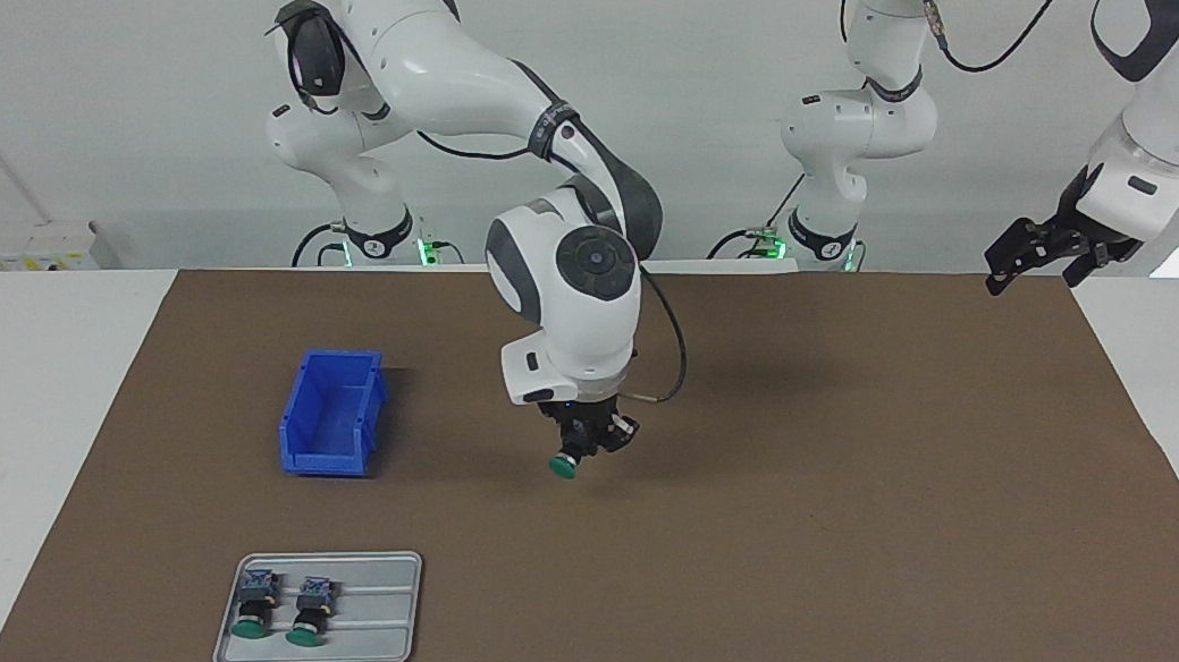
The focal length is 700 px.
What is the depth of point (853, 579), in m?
0.92
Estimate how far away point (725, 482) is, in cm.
99.9
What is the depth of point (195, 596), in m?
0.89
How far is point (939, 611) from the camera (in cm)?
89.1
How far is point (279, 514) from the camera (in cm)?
95.8
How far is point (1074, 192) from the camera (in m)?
0.65
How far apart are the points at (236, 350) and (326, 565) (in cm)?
42.9
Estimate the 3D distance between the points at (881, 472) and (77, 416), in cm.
119.1
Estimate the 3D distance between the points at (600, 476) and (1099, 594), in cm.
67.3
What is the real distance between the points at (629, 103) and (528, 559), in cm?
119.0
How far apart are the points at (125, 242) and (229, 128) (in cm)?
54.2
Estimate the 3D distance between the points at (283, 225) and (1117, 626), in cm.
198.6
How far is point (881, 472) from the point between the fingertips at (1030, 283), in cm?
33.9
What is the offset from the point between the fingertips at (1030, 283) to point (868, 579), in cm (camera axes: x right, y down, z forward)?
-12.2, 36.3, 14.8
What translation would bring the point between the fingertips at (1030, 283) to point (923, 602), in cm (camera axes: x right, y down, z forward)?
-6.0, 38.7, 12.7
